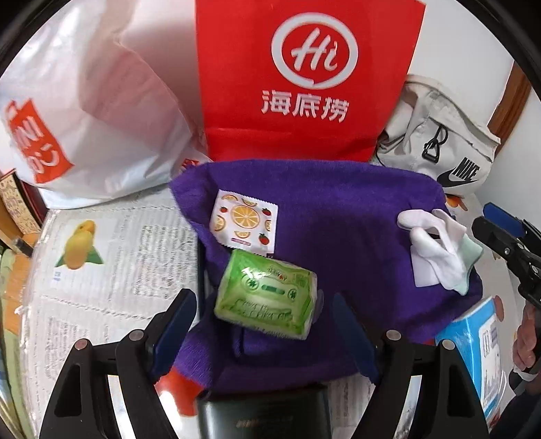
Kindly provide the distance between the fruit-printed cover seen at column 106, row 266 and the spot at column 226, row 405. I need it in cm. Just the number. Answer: 18
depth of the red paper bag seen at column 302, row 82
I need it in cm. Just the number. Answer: 18
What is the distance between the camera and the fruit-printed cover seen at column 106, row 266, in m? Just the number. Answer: 0.17
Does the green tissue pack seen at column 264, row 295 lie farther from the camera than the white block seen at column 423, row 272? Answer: no
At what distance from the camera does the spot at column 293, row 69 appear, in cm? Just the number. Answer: 17
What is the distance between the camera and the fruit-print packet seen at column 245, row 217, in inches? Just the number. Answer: 8
